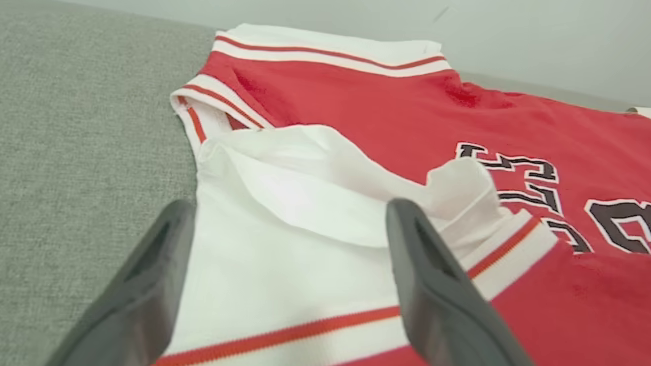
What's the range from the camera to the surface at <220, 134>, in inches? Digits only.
8.2

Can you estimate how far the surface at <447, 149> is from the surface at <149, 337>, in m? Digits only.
0.209

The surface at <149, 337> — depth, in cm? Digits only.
7.8

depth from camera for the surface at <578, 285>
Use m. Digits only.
0.192

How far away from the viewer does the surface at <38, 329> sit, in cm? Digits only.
13.2

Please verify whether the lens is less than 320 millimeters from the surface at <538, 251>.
yes

